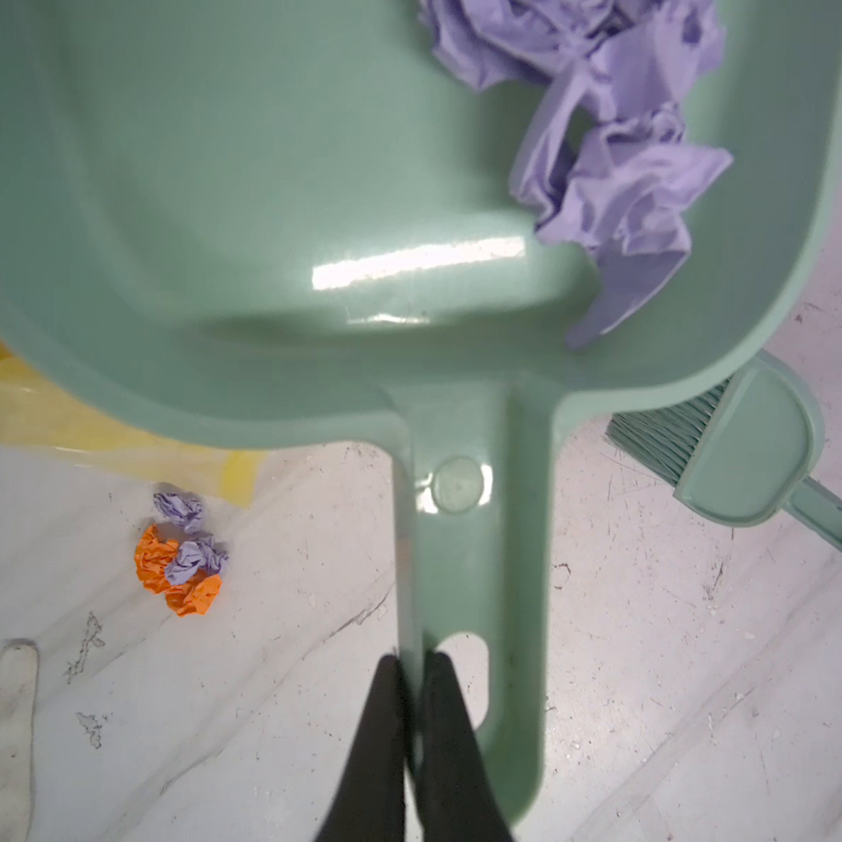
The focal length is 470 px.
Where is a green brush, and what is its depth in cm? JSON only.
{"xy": [731, 445], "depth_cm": 27.6}
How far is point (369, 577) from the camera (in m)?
0.39
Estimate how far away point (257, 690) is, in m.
0.36
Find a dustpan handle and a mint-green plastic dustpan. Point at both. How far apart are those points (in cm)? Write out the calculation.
Dustpan handle: pixel (473, 466), depth ≈ 8.3 cm
Mint-green plastic dustpan: pixel (212, 205), depth ≈ 8.4 cm
Offset in the image plane ≈ 6.3 cm
Depth offset = 8.4 - 8.3 = 0.1 cm
Distance = √(offset in the image plane² + depth offset²) = √(6.3² + 0.1²) = 6.3 cm
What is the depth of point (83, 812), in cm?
34.1
